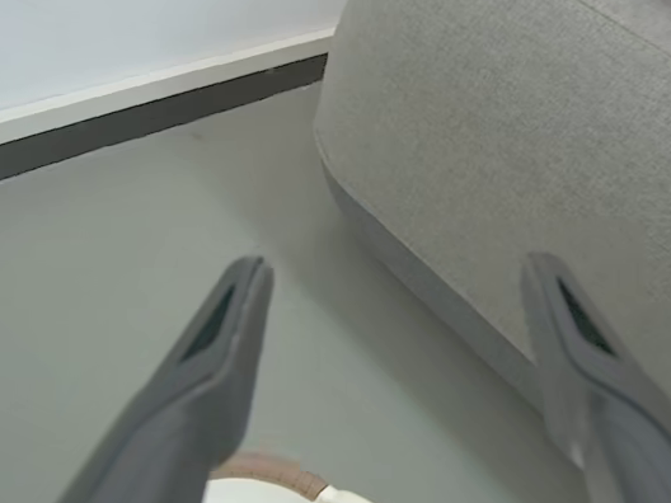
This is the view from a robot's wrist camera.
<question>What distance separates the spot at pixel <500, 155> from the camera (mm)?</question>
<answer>It's roughly 379 mm from the lens.</answer>
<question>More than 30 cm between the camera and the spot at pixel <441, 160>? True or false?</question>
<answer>true</answer>
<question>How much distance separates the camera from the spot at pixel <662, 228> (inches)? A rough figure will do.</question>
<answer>The spot at pixel <662, 228> sits about 13 in away.</answer>
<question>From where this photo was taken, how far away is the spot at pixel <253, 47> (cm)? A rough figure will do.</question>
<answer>Somewhere near 69 cm.</answer>
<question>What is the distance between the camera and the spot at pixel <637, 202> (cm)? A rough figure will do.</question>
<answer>The spot at pixel <637, 202> sits about 33 cm away.</answer>
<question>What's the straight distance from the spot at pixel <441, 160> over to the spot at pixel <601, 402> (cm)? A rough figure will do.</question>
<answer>I'd say 35 cm.</answer>
